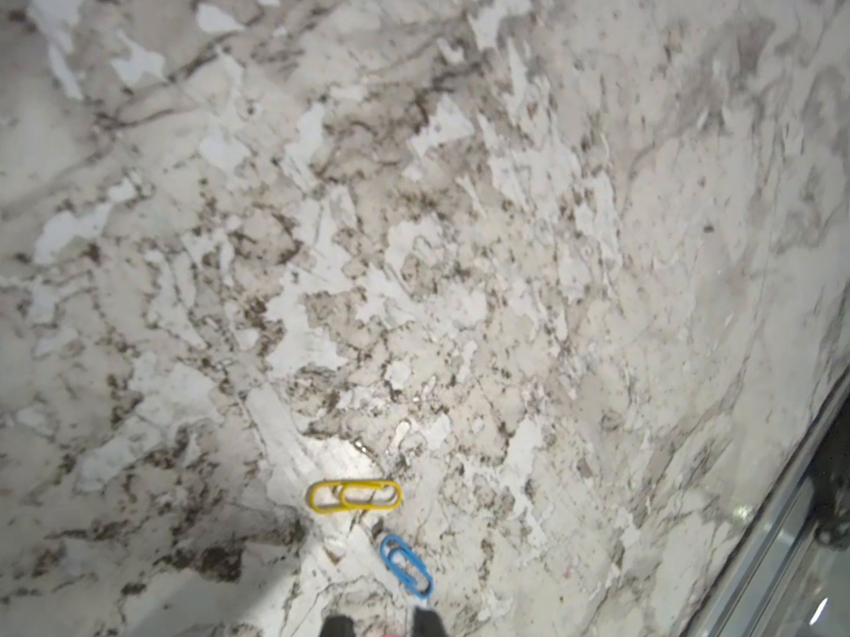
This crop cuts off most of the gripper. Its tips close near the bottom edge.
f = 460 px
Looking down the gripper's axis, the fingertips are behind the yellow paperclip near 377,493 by 37 millimetres.
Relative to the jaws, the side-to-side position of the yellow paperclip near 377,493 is 3 millimetres right.
